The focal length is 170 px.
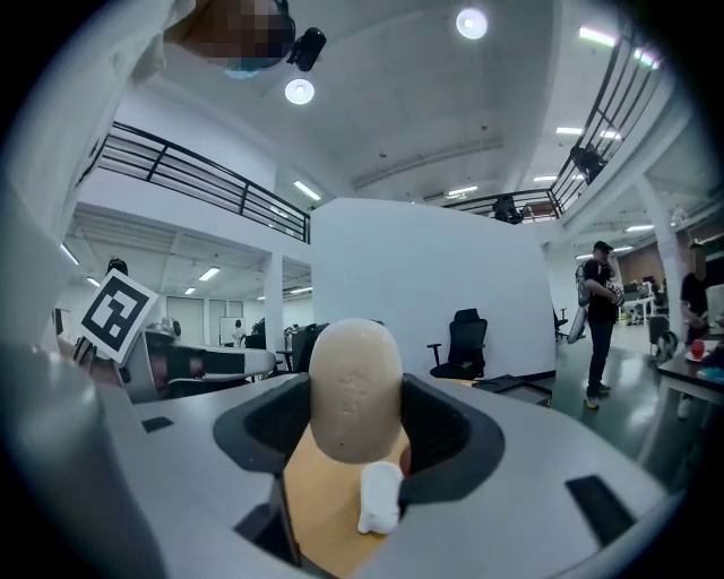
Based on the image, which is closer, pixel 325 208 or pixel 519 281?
pixel 519 281

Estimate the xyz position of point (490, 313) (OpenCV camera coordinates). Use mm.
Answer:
(1686, 321, 1933)

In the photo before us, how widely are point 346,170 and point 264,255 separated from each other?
4147mm

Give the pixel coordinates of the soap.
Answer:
(354, 390)

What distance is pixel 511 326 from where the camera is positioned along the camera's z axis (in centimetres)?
179.1

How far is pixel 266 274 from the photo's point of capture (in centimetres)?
261.5

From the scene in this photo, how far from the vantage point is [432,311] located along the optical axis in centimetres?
224.8

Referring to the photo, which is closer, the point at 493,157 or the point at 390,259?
the point at 390,259

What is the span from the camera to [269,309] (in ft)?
8.132

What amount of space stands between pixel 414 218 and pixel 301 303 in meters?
4.591

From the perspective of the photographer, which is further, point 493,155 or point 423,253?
point 493,155

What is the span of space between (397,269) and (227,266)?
3533 mm

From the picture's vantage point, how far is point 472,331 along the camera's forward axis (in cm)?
185.2

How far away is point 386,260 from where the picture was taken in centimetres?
260.3

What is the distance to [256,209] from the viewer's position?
259.4cm

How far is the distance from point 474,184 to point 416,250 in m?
5.427

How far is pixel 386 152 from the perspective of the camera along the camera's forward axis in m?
4.244

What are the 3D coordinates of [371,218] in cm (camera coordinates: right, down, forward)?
(16.3, -120.7, 279.2)
